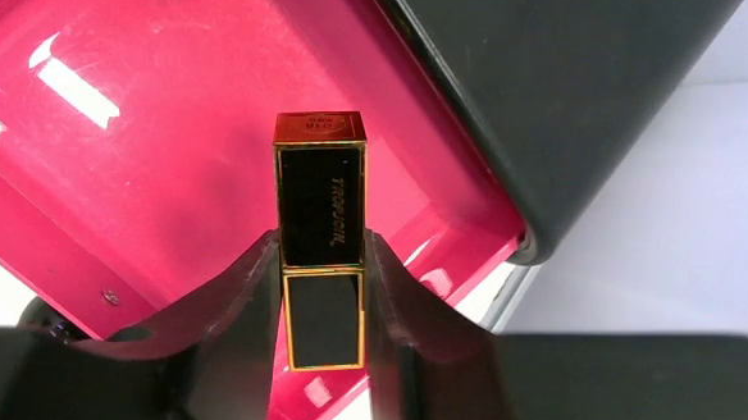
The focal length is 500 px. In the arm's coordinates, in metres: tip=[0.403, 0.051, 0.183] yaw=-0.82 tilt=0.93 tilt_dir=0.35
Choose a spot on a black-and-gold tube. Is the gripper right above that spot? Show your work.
Black-and-gold tube: pixel (322, 242)
Where the gripper would land: (323, 241)
Gap right in the picture ≈ -0.009 m
Gap up in the picture ≈ 0.003 m
Picture right, in the arm's axes = (cos(yaw), sin(yaw)) = (cos(-0.82), sin(-0.82)) = (0.682, -0.731)
Picture up, in the arm's axes = (-sin(yaw), cos(yaw)) = (0.731, 0.682)
Move = gap right * picture right + gap up * picture up = -0.009 * (0.682, -0.731) + 0.003 * (0.731, 0.682) = (-0.004, 0.009) m
Target = tip + move = (0.403, 0.051) + (-0.004, 0.009) = (0.399, 0.060) m
Distance to move = sqrt((-0.004)^2 + 0.009^2) = 0.010 m
Lined up (within 0.02 m)? 0.010 < 0.02, so yes
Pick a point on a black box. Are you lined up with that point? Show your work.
Black box: pixel (550, 24)
Where the gripper would land: (323, 241)
Gap right in the picture ≈ 0.066 m
Gap up in the picture ≈ 0.066 m
Picture right, in the arm's axes = (cos(yaw), sin(yaw)) = (cos(-0.82), sin(-0.82)) = (0.682, -0.731)
Picture up, in the arm's axes = (-sin(yaw), cos(yaw)) = (0.731, 0.682)
Move = gap right * picture right + gap up * picture up = 0.066 * (0.682, -0.731) + 0.066 * (0.731, 0.682) = (0.093, -0.003) m
Target = tip + move = (0.403, 0.051) + (0.093, -0.003) = (0.496, 0.048) m
Distance to move = sqrt(0.093^2 + (-0.003)^2) = 0.093 m
Lined up (within 0.02 m)? 0.093 >= 0.02, so no
